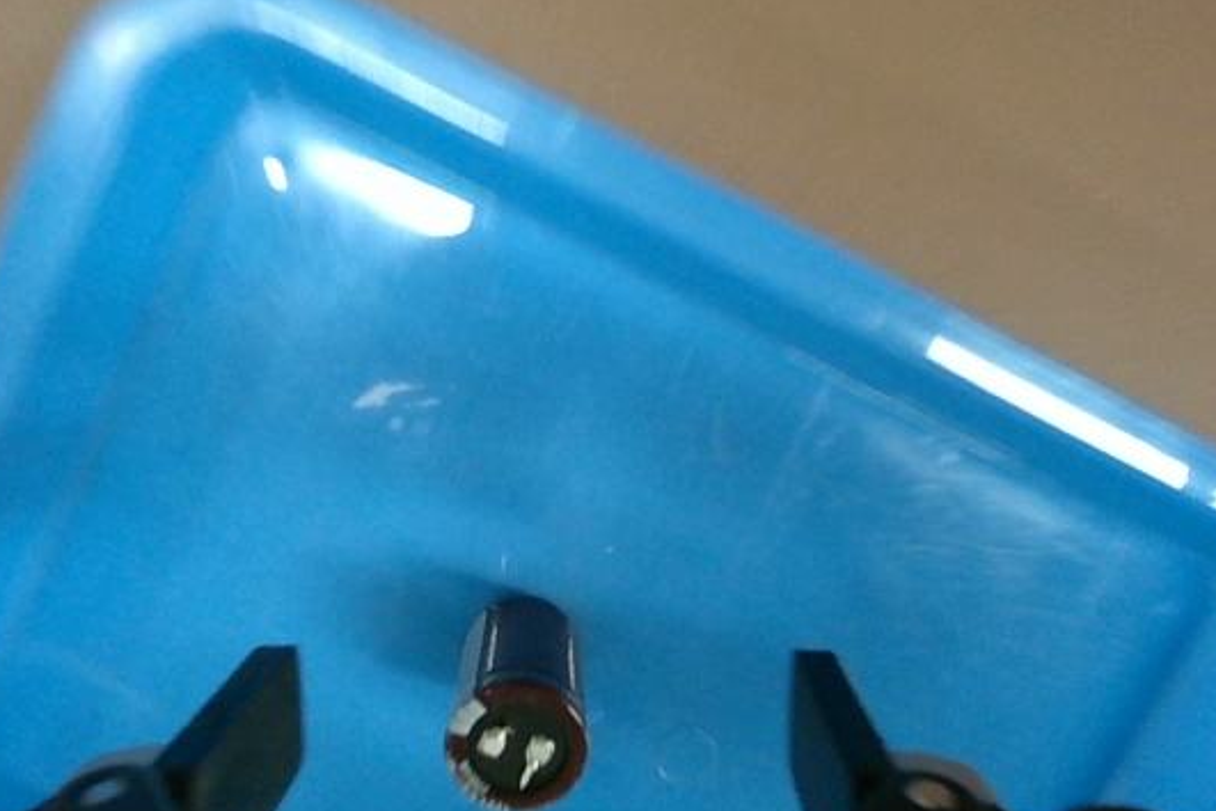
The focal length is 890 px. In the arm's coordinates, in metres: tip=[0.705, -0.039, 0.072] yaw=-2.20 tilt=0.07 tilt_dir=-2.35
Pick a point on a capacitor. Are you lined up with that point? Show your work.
Capacitor: at (518, 736)
Spot straight below the gripper: (543, 618)
Gap right in the picture: about -0.006 m
Gap up in the picture: about -0.016 m
Picture right, in the arm's axes = (cos(yaw), sin(yaw)) = (cos(-2.20), sin(-2.20)) = (-0.589, -0.808)
Picture up, in the arm's axes = (-sin(yaw), cos(yaw)) = (0.808, -0.589)
Move = gap right * picture right + gap up * picture up = -0.006 * (-0.589, -0.808) + (-0.016) * (0.808, -0.589) = (-0.009, 0.014) m
New position = tip + move = (0.705, -0.039) + (-0.009, 0.014) = (0.696, -0.025) m
Distance to move = sqrt((-0.009)^2 + 0.014^2) = 0.017 m
Lined up (within 0.02 m)? 0.017 < 0.02, so yes
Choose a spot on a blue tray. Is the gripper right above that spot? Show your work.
Blue tray: at (346, 347)
Spot straight below the gripper: (543, 618)
Gap right in the picture: about -0.046 m
Gap up in the picture: about 0.063 m
Picture right, in the arm's axes = (cos(yaw), sin(yaw)) = (cos(-2.20), sin(-2.20)) = (-0.589, -0.808)
Picture up, in the arm's axes = (-sin(yaw), cos(yaw)) = (0.808, -0.589)
Move = gap right * picture right + gap up * picture up = -0.046 * (-0.589, -0.808) + 0.063 * (0.808, -0.589) = (0.078, 0.000) m
New position = tip + move = (0.705, -0.039) + (0.078, 0.000) = (0.783, -0.039) m
Distance to move = sqrt(0.078^2 + 0.000^2) = 0.078 m
Lined up (within 0.02 m)? 0.078 >= 0.02, so no
